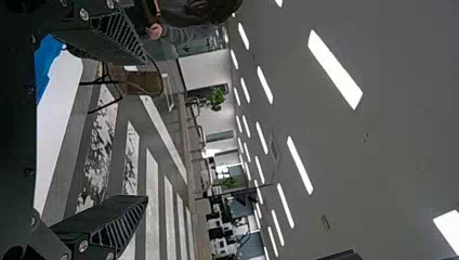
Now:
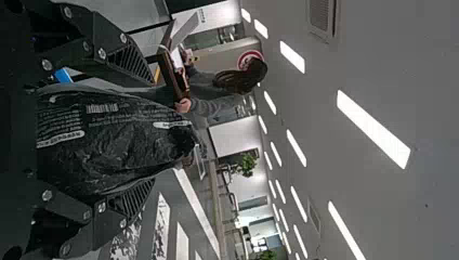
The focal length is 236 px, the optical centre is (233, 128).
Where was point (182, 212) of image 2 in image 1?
[151, 140]
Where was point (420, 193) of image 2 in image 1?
[362, 130]
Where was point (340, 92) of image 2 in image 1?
[313, 32]
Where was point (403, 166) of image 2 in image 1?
[354, 107]
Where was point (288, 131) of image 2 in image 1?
[259, 68]
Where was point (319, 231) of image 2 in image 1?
[277, 162]
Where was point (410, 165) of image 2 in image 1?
[360, 106]
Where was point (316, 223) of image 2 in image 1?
[275, 155]
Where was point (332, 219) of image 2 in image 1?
[289, 152]
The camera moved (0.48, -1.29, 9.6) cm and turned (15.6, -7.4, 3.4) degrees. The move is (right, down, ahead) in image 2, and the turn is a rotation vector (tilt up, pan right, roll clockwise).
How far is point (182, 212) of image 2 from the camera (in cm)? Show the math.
Match in image 1: (151, 140)
Lens distortion: small
Corrected for the turn = (151, 140) rotated by (-15.6, 7.4, -3.4) degrees = (183, 210)
Disparity in y = 210 − 212 = -2 px, too small to triangulate
Estimated depth ≈ 406.9 cm
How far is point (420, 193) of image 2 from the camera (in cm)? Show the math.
Match in image 1: (362, 130)
Lens distortion: small
Corrected for the turn = (362, 130) rotated by (-15.6, 7.4, -3.4) degrees = (413, 189)
Disparity in x = 413 − 420 = -7 px, too small to triangulate
Estimated depth ≈ 212.7 cm
